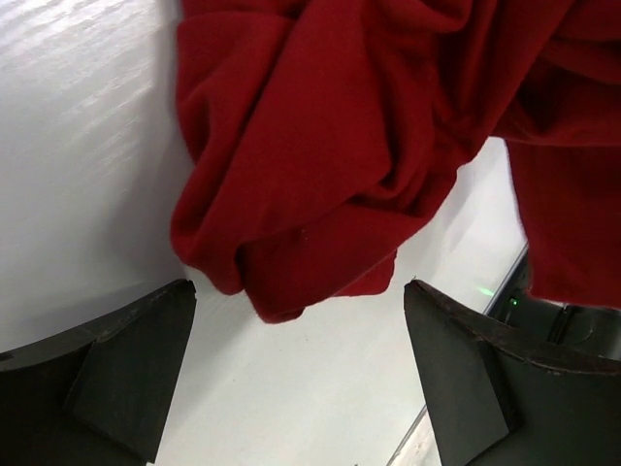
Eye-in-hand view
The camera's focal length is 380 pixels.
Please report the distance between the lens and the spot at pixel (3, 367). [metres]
Around 0.063 m.
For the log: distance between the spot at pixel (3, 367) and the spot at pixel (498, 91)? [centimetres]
About 17.6 cm.
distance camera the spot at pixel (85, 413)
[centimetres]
7.7 cm.
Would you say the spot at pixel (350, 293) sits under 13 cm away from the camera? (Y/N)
N
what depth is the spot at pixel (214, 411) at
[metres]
The depth is 0.186 m.
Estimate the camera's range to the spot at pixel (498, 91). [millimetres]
Estimated at 153 mm.
